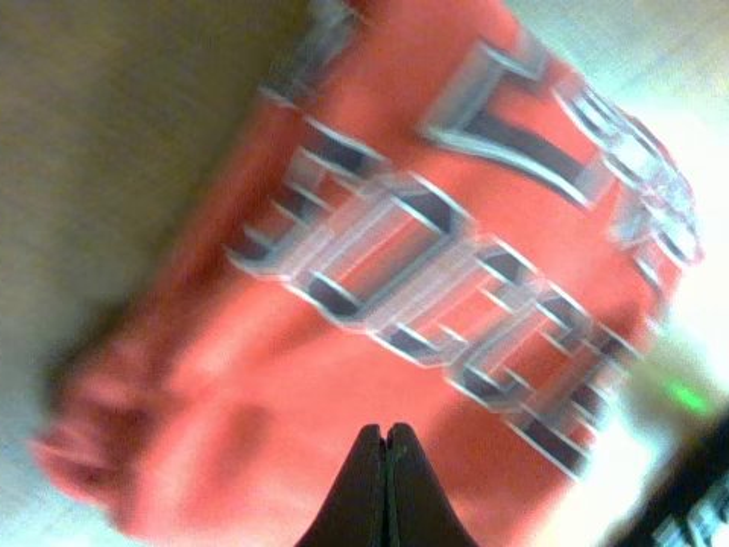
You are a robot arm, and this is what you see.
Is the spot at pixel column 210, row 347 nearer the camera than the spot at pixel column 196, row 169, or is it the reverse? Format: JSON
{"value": "spot at pixel column 210, row 347"}

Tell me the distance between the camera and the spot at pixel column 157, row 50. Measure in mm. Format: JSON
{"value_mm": 151}

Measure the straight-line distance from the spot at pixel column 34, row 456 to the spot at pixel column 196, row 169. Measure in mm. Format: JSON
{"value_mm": 112}

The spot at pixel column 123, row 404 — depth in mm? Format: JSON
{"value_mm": 151}

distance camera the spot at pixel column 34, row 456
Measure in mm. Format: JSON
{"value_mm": 172}

